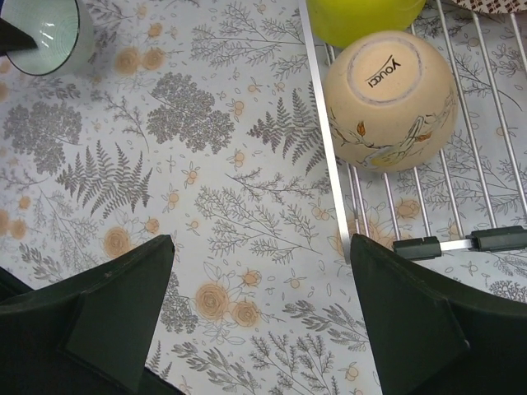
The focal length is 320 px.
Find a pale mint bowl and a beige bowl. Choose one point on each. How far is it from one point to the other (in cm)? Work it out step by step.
Pale mint bowl: pixel (59, 25), depth ≈ 38.2 cm
Beige bowl: pixel (390, 95), depth ≈ 21.5 cm
Offset in the image plane ≈ 35.7 cm
Depth offset = 38.2 - 21.5 = 16.7 cm
Distance = √(offset in the image plane² + depth offset²) = √(35.7² + 16.7²) = 39.4 cm
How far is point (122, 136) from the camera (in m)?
0.41
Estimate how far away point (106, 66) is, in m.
0.43
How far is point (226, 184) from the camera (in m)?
0.36
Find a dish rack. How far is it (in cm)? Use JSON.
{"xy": [495, 239], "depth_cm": 20.9}
